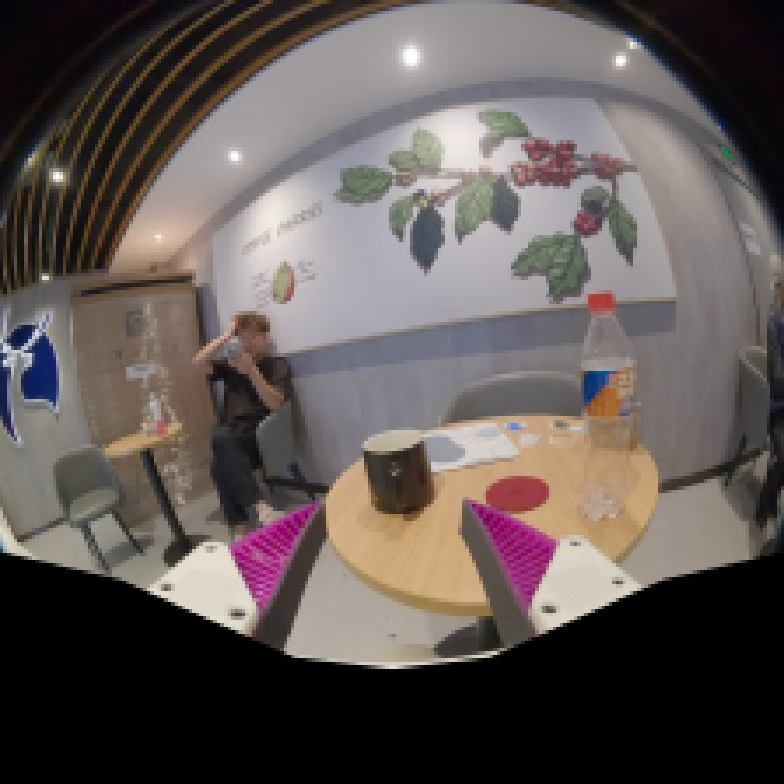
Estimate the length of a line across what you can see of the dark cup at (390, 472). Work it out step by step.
Actual size ≈ 8.0 cm
Opposite edges: (369, 477), (428, 466)
Apparent size = √((428 - 369)² + (477 - 466)²) = 60 px
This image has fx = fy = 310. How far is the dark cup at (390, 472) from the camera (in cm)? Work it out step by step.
Distance from the camera = focal length × actual size / apparent size = 310 × 8.0 / 60 = 41.3 cm
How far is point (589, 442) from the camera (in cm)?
26.8
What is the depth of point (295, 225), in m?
1.647
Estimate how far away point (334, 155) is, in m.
1.408
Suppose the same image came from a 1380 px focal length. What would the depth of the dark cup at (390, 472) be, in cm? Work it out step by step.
Distance from the camera = focal length × actual size / apparent size = 1380 × 8.0 / 60 = 184.0 cm
